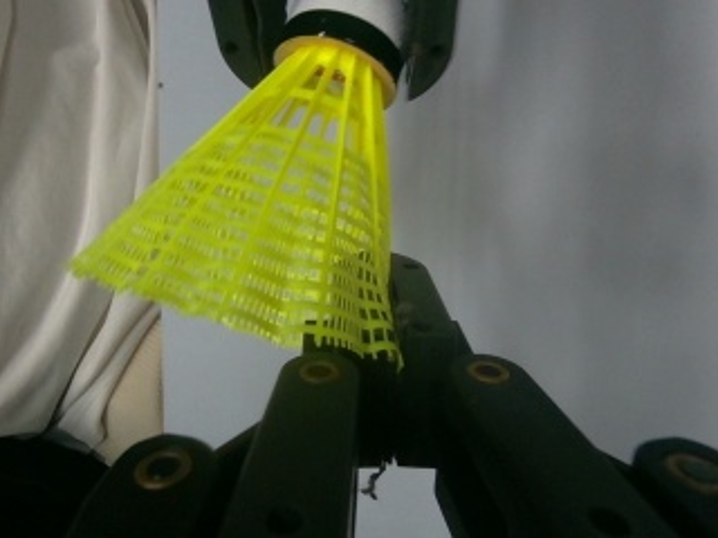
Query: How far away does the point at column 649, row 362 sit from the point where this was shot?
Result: 180 millimeters.
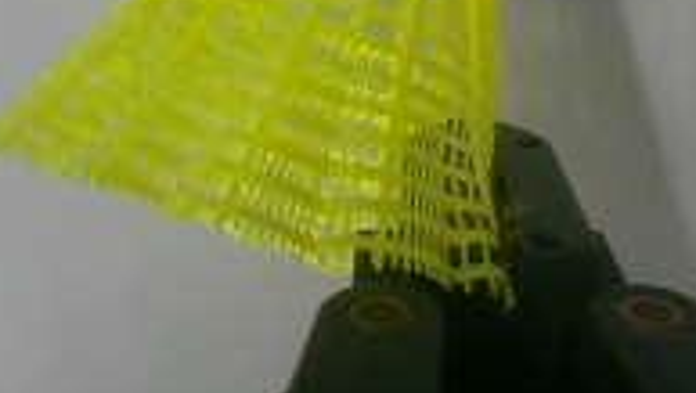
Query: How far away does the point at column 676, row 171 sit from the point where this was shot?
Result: 143 millimeters.
